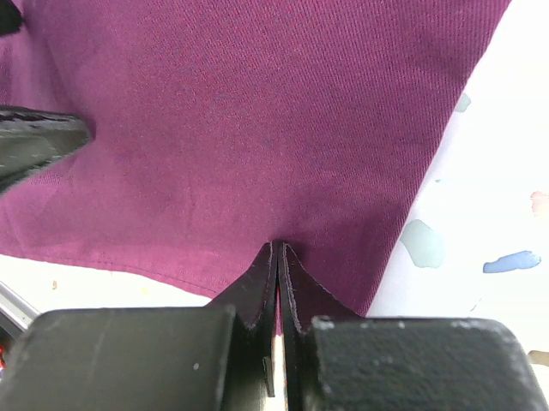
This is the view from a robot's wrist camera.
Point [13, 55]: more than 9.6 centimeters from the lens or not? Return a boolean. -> true
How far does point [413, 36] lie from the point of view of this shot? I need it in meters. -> Roughly 0.094 meters from the viewpoint.
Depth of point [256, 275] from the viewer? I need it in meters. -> Maybe 0.104 meters.
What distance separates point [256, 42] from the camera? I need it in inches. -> Point [256, 42] sits about 4.2 inches away.
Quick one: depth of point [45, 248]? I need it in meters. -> 0.174 meters from the camera.
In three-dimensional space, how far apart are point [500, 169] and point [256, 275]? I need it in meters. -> Estimated: 0.081 meters.
